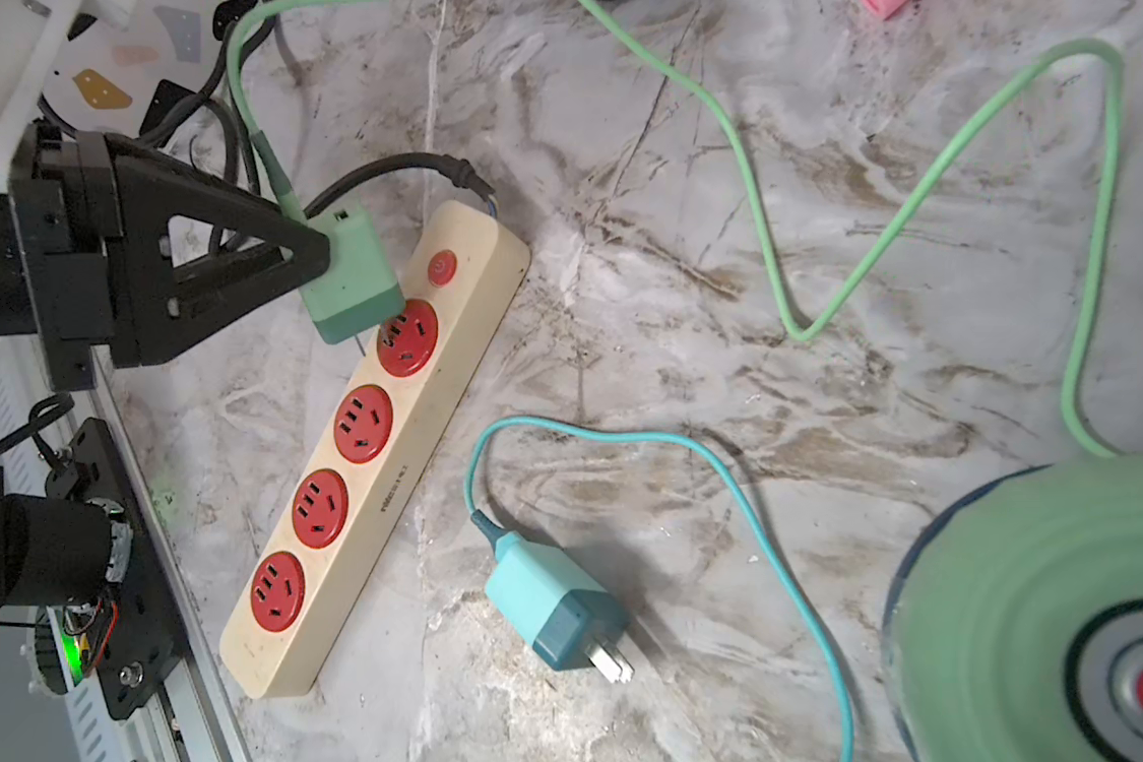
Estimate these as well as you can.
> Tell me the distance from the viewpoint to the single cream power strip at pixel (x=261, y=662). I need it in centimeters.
33.7
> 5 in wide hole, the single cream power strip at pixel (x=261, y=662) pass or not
Yes
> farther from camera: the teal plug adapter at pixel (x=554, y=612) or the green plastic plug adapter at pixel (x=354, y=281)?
green plastic plug adapter
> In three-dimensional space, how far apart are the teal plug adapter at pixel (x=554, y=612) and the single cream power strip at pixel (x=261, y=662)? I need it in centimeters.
17.3
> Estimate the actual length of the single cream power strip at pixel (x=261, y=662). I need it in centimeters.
24.5
